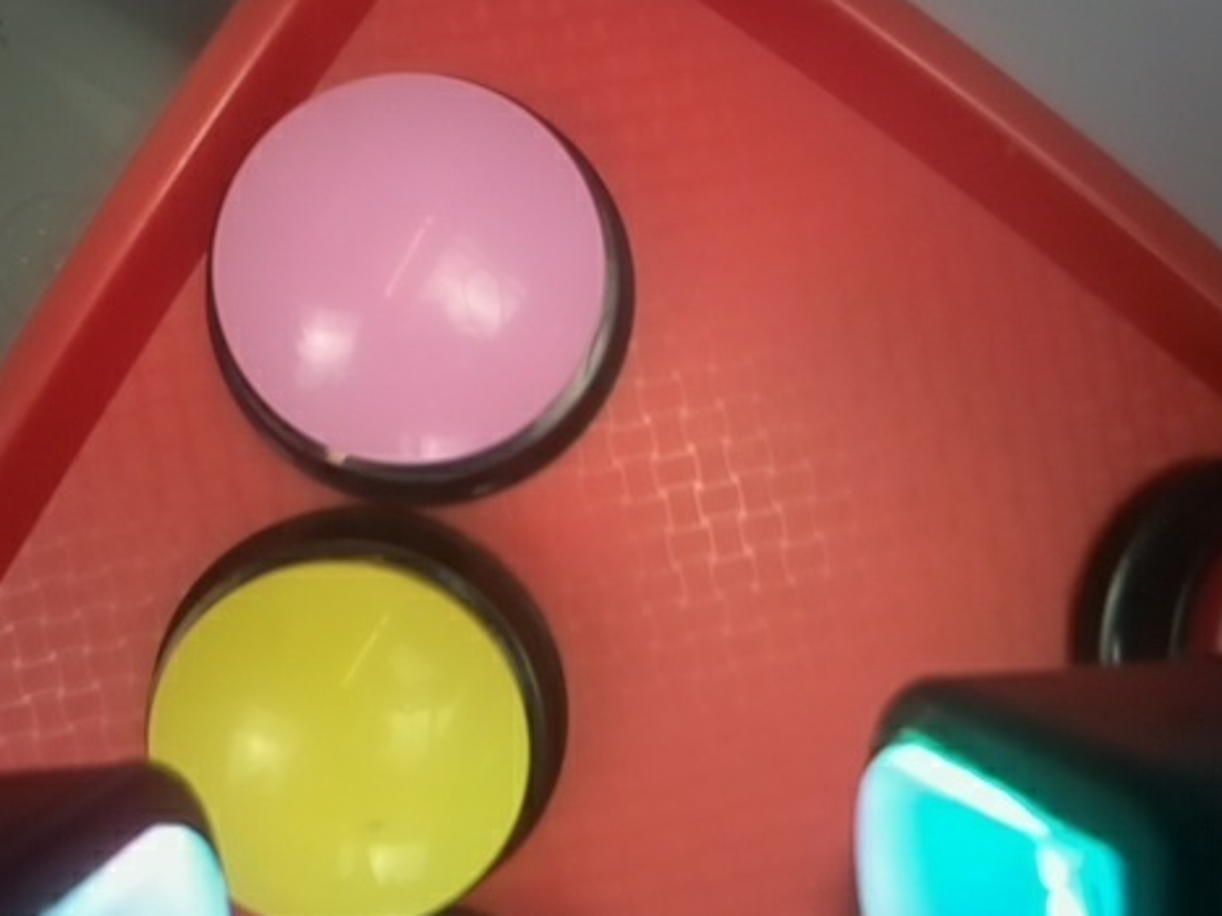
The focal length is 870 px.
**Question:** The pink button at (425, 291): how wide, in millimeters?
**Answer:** Roughly 76 millimeters.

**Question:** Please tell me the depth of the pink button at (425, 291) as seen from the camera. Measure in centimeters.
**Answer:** Maybe 15.4 centimeters.

